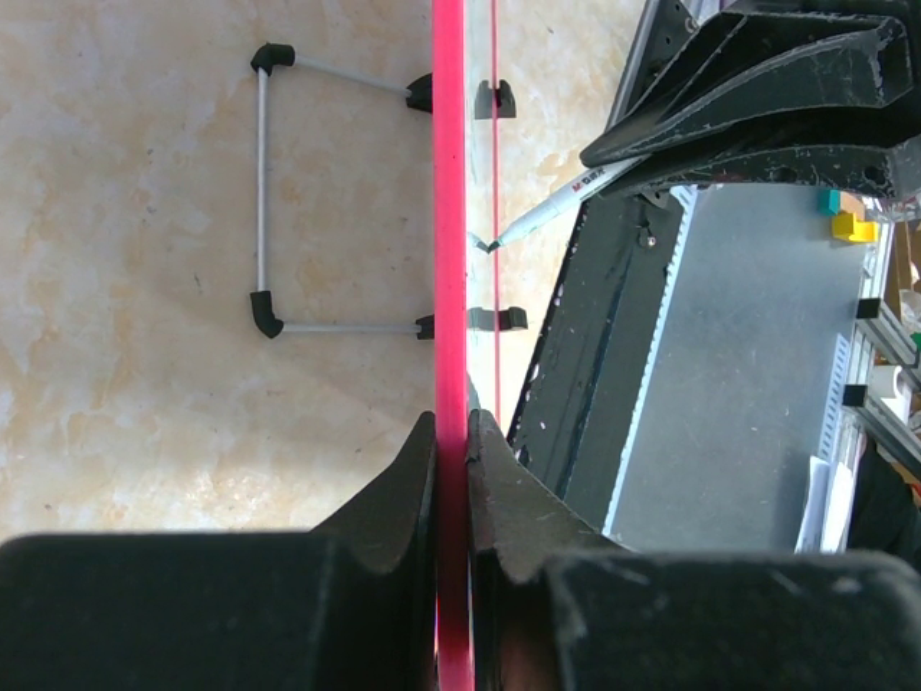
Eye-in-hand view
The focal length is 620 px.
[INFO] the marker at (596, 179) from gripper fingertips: 16.0 cm
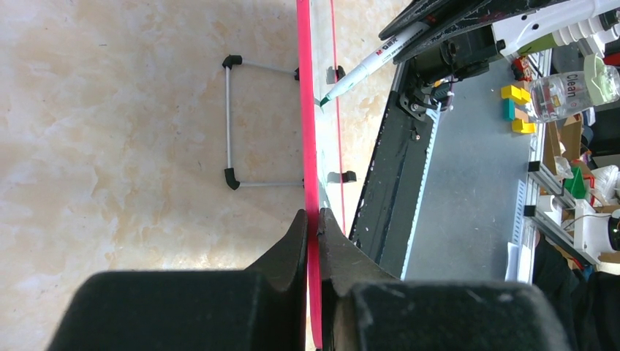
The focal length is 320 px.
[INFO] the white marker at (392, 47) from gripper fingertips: 11.3 cm
